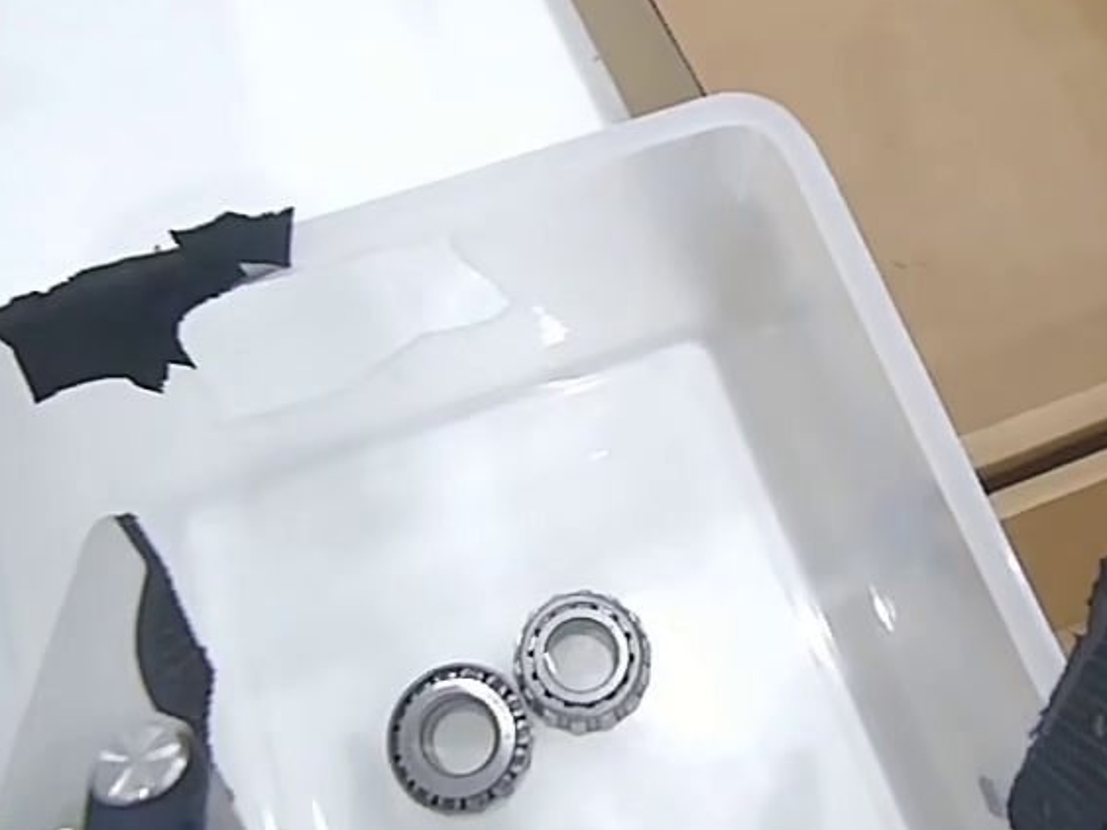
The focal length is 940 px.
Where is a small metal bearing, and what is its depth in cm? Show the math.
Location: (582, 652)
Opposite edges: (582, 592), (582, 732)
Size in pixels = 732 - 592 = 140 px
Physical size ~ 3.7 cm
Distance = focal length * physical size / size in pixels = 940 * 3.7 / 140 = 24.8 cm
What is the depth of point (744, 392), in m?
0.285
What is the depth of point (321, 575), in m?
0.272
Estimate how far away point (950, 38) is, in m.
0.327
